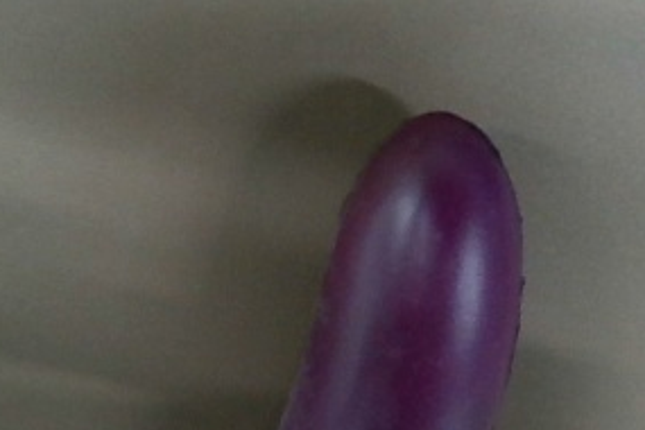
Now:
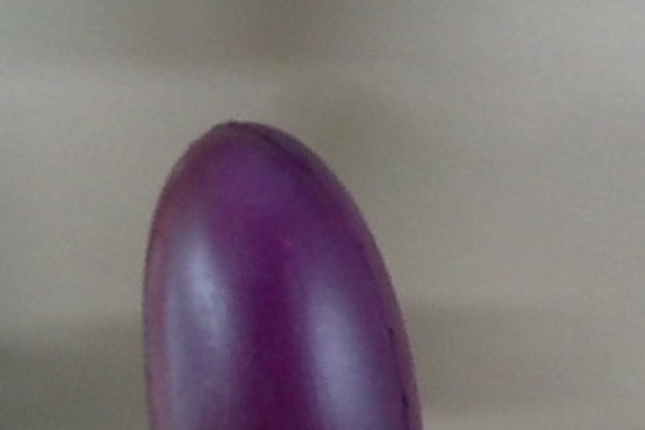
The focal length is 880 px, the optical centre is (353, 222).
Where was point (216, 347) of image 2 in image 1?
moved
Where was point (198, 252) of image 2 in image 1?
moved
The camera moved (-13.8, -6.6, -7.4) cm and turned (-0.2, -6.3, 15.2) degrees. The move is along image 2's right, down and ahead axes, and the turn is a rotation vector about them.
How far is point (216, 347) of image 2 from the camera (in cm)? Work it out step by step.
Match in image 1: it moved, so can't triangulate
Depth by eye ≈ 10.7 cm
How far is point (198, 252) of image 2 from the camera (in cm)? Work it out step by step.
Match in image 1: it moved, so can't triangulate
Depth by eye ≈ 10.8 cm
